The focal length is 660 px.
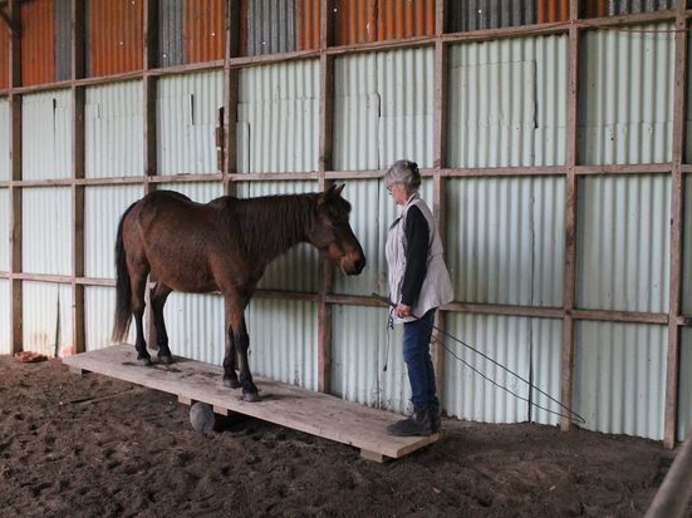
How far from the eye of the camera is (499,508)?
11.5 feet

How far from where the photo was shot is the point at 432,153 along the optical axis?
496 cm

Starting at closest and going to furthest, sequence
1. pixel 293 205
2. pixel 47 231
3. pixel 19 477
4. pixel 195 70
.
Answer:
1. pixel 19 477
2. pixel 293 205
3. pixel 195 70
4. pixel 47 231

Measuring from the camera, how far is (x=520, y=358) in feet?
15.5

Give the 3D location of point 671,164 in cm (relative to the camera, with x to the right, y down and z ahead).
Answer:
(203, -59, 417)

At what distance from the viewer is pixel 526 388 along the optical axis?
470cm

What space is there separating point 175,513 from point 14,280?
5.02 m

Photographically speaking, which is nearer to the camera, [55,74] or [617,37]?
[617,37]

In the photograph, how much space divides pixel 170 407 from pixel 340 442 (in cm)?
190

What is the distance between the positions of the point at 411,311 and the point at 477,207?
128cm

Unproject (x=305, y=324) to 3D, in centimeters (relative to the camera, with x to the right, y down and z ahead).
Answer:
(-34, 55, 561)

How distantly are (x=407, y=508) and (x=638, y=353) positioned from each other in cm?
193

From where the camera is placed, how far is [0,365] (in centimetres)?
704

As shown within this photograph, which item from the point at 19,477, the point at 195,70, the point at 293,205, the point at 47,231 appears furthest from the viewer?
the point at 47,231

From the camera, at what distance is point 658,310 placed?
14.1 feet

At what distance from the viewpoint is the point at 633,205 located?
4.34m

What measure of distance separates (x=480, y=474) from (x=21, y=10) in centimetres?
698

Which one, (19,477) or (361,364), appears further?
(361,364)

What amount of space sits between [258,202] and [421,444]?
2.17m

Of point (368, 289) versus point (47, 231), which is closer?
point (368, 289)

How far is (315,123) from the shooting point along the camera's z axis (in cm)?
549

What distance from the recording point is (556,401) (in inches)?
180

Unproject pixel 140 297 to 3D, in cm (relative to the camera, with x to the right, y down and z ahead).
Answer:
(-183, 35, 584)
